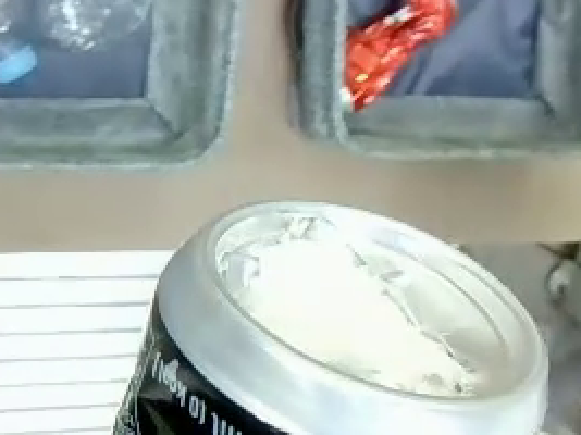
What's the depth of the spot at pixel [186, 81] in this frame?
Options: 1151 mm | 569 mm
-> 569 mm
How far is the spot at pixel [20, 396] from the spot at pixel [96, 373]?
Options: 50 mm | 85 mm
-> 85 mm
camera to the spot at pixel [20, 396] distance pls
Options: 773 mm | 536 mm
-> 773 mm
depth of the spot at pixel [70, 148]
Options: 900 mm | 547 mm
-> 547 mm
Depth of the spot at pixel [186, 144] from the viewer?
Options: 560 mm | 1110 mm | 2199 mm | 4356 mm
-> 560 mm
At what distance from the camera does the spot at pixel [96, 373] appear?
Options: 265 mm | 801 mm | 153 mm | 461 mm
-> 801 mm
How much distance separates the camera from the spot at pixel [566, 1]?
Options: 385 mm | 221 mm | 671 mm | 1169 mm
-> 671 mm
